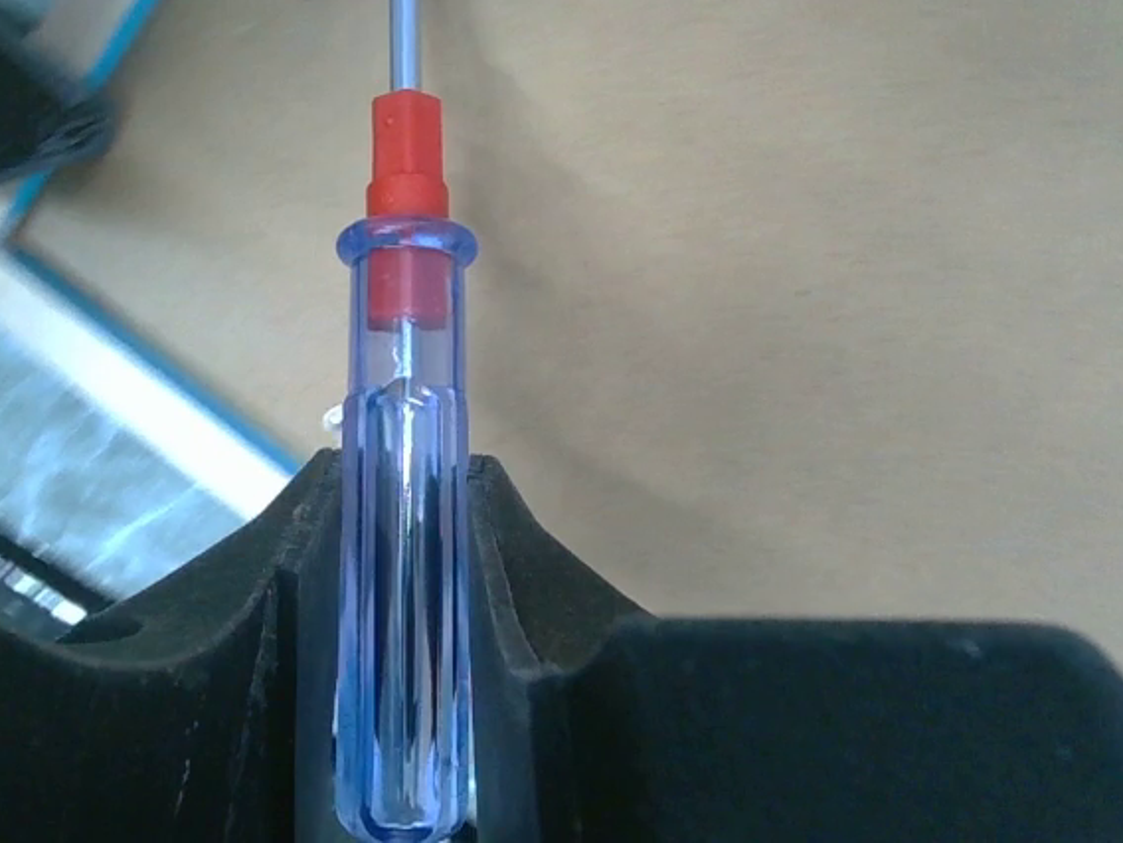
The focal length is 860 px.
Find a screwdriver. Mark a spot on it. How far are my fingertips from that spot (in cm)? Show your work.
Where the fingertips would meet: at (409, 472), depth ~ 14.9 cm
Screwdriver: at (402, 547), depth ~ 12.6 cm
Forward = object depth - fingertip depth = 12.6 - 14.9 = -2.3 cm
Right of the fingertips ~ 0.0 cm
Down from the fingertips ~ 0.8 cm
Distance = sqrt(forward**2 + right**2 + down**2) = sqrt((-2.3)**2 + 0.0**2 + 0.8**2) = 2.4 cm
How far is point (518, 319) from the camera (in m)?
0.202
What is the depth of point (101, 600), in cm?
22.8
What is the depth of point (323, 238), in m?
0.202
